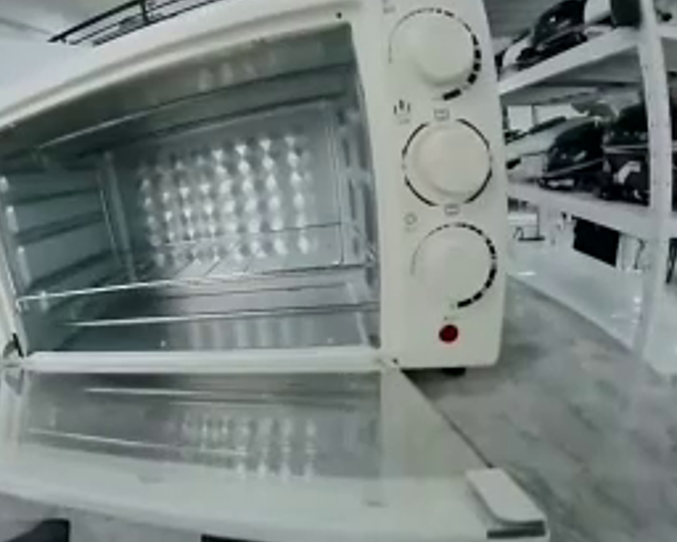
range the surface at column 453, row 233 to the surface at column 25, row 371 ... 36.5 centimetres
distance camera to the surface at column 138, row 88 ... 25.8 centimetres
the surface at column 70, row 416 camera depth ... 20.6 centimetres
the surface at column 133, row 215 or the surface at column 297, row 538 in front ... the surface at column 297, row 538
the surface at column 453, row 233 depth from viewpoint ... 26.6 centimetres
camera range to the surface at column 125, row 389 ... 26.0 centimetres
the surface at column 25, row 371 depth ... 27.8 centimetres
